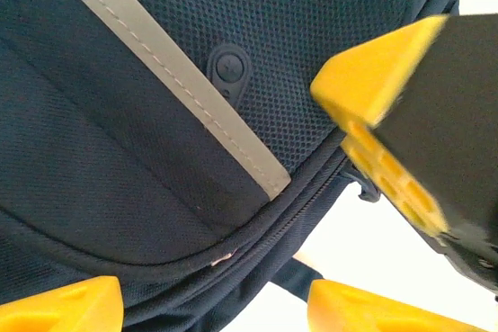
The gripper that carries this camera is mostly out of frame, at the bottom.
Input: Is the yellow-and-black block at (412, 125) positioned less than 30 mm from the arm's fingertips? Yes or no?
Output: No
